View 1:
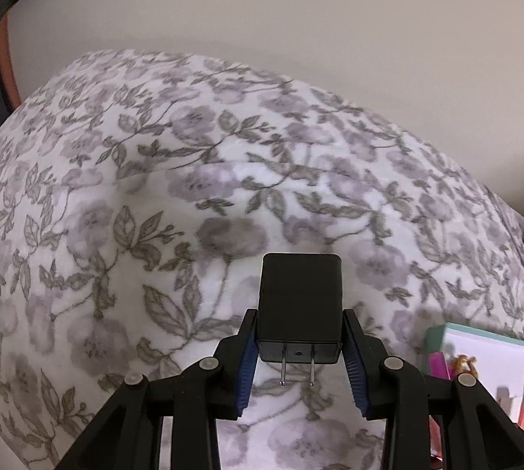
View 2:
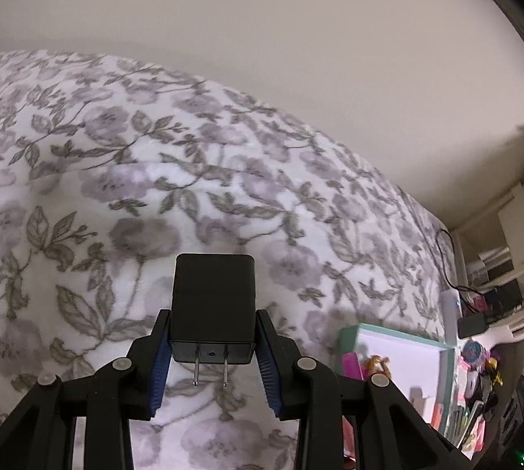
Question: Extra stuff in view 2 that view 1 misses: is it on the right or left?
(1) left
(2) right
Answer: (2)

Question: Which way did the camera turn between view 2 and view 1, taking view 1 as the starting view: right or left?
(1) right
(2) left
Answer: (1)

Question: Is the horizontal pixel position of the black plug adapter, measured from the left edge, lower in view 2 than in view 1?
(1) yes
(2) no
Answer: (1)

